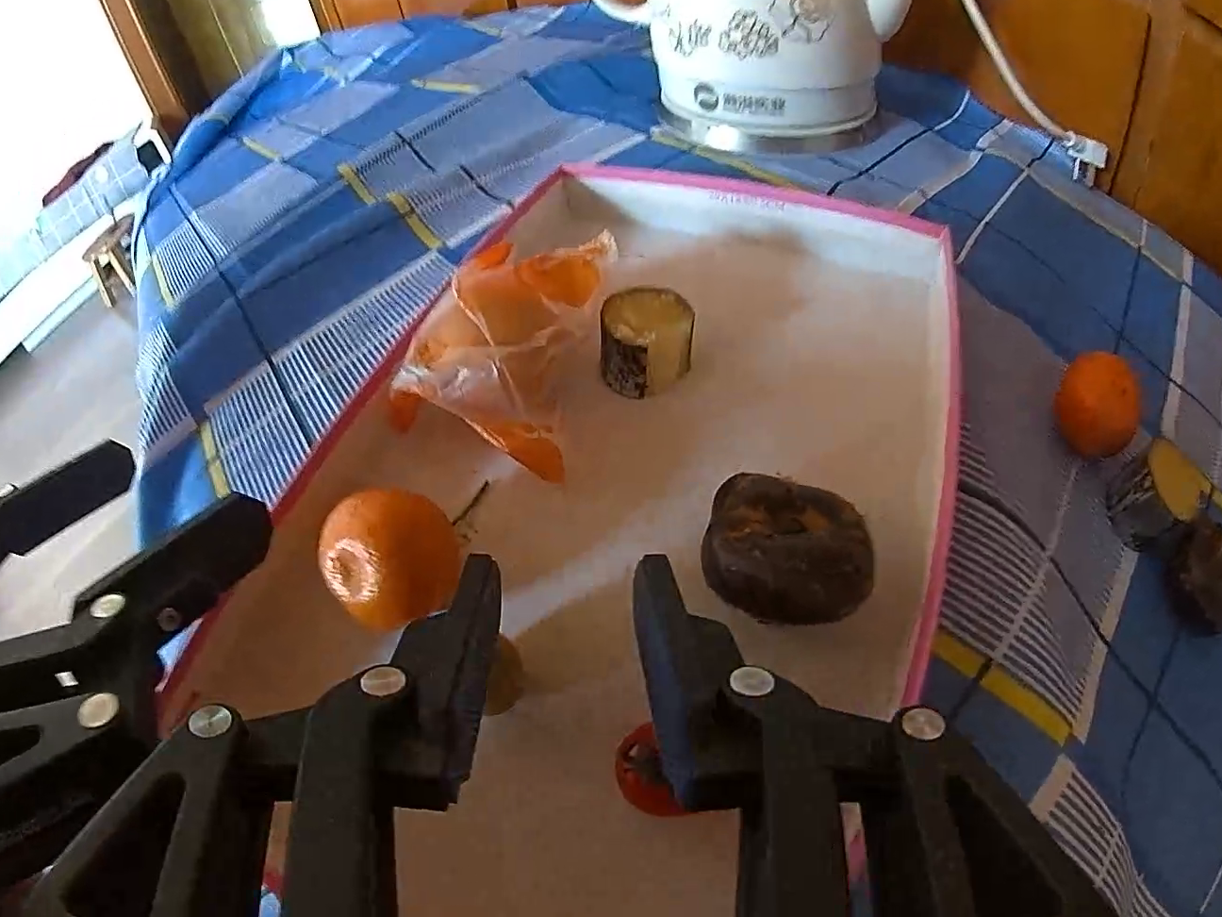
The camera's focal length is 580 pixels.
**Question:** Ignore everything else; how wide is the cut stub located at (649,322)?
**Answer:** 31 mm

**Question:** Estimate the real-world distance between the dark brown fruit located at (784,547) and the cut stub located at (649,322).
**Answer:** 93 mm

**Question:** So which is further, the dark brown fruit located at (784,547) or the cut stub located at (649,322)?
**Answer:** the cut stub

